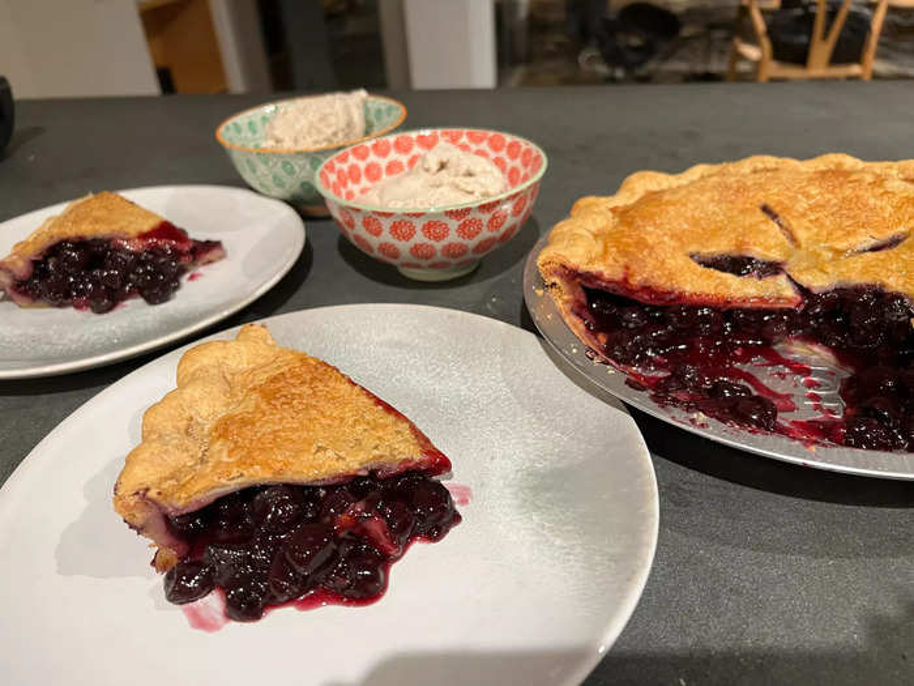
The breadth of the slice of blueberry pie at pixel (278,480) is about 10.0cm.
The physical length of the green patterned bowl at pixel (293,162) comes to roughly 10.9cm.
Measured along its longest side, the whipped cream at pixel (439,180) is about 7.5cm.
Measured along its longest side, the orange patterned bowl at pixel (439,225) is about 10.7cm.
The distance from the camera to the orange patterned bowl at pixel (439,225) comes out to 41.7cm.
